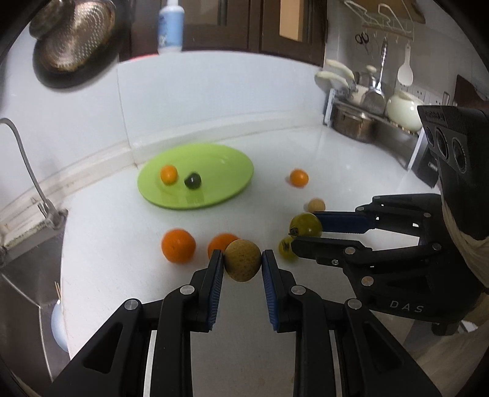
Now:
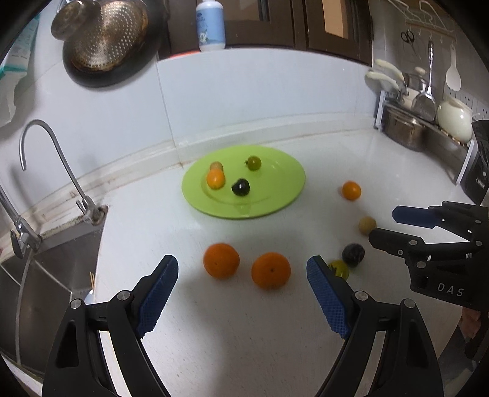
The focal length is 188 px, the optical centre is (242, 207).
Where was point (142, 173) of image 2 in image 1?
[99, 175]
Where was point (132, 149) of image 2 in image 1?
[90, 151]
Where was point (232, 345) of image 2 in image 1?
hidden
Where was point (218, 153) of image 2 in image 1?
[170, 152]
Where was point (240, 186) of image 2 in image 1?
[192, 180]
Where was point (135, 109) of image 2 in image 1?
[94, 111]
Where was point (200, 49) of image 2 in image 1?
[158, 52]
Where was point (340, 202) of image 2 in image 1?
[288, 189]
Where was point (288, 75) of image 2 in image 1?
[239, 76]
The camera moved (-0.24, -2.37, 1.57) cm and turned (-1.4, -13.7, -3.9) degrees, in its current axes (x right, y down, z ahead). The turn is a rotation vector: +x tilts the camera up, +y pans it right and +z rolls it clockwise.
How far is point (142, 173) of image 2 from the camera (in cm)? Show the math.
Same point in image 1: (99, 175)
Lens distortion: too large to triangulate
Depth by eye ≈ 38.8 cm
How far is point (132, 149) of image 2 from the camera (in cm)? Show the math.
Same point in image 1: (90, 151)
Lens distortion: too large to triangulate
Depth by eye ≈ 35.8 cm
